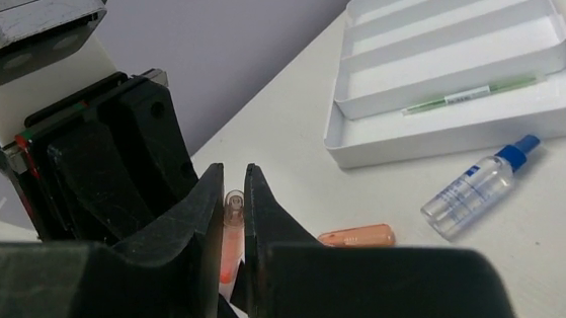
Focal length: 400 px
the bottle @ <475, 192> real width: 3.9cm.
Euclidean the blue cap @ <515, 152>–the bottle @ <475, 192>: 5.4cm.
length estimate for the bottle @ <475, 192>: 12.8cm.
the bottle @ <475, 192> camera range: 36.6cm.
